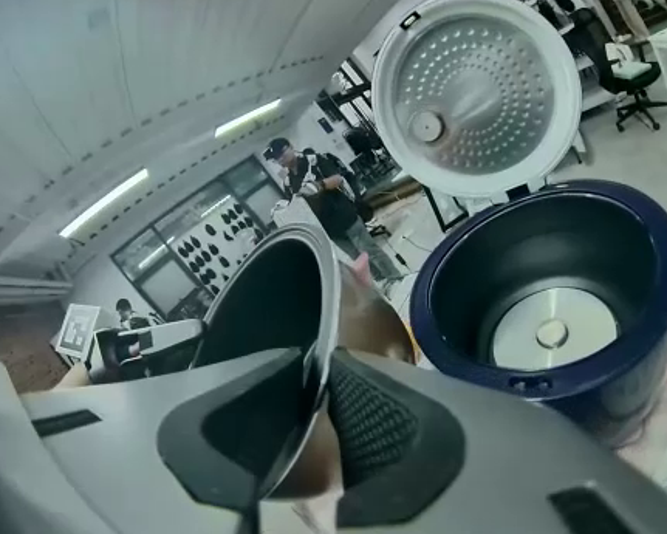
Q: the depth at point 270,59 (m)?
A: 2.30 m, roughly.
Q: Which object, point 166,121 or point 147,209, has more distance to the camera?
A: Point 147,209 lies farther out.
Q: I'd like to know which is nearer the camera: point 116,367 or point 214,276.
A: Point 116,367 is nearer the lens.
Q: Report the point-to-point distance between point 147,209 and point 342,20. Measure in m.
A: It's about 4.44 m.
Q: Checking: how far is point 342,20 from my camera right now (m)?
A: Roughly 2.30 m.
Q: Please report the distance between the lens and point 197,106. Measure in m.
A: Roughly 2.21 m from the viewpoint.
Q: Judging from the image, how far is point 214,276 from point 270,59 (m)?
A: Approximately 3.71 m.
